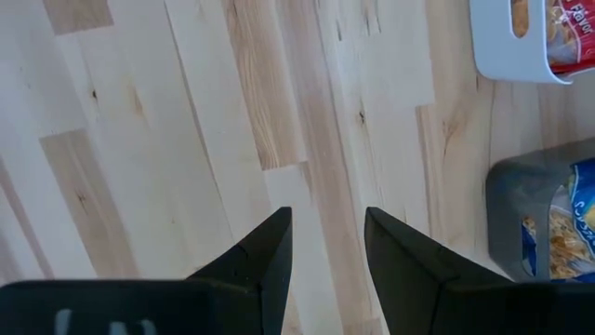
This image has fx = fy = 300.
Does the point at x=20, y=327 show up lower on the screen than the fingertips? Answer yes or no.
Yes.

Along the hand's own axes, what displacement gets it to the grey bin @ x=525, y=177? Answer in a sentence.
The gripper should go 19.9 cm right, 5.0 cm down and 16.2 cm forward.

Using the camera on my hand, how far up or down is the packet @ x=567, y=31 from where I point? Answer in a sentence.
The gripper's vertical error to the packet @ x=567, y=31, expressed in its own frame, is 7.3 cm up.

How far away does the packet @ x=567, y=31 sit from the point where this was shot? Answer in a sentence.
The image puts the packet @ x=567, y=31 at a depth of 21.7 cm.

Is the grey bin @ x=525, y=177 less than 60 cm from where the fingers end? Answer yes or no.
Yes

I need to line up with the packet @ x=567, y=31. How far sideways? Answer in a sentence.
The TCP must translate sideways to align with the packet @ x=567, y=31, by 18.3 cm right.

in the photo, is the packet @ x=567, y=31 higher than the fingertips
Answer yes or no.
Yes.

